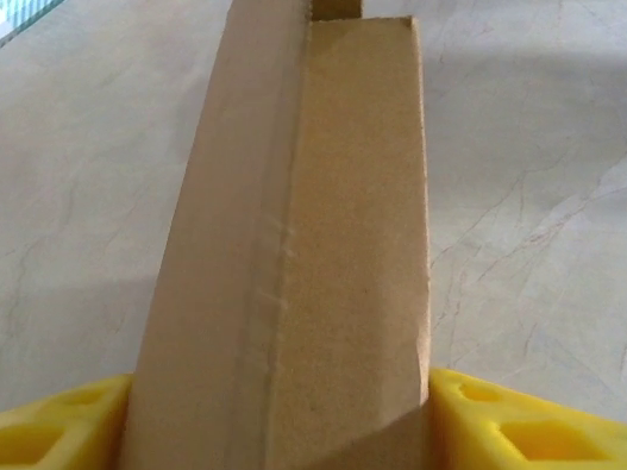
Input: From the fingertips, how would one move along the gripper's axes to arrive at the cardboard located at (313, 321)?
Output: 0.6cm right, then 1.9cm up, then 0.1cm forward
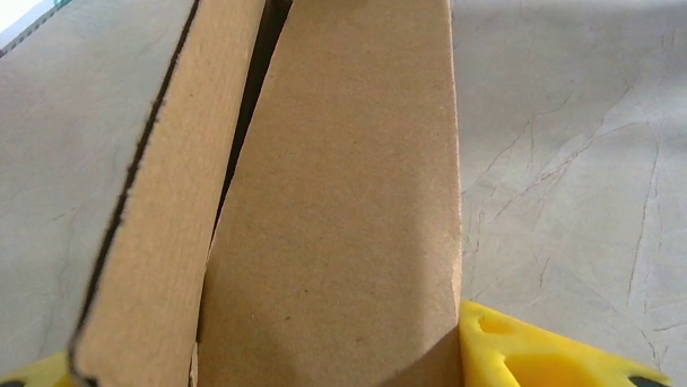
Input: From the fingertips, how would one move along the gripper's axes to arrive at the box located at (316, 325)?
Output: 0.1cm left, then 1.5cm up, then 1.3cm back
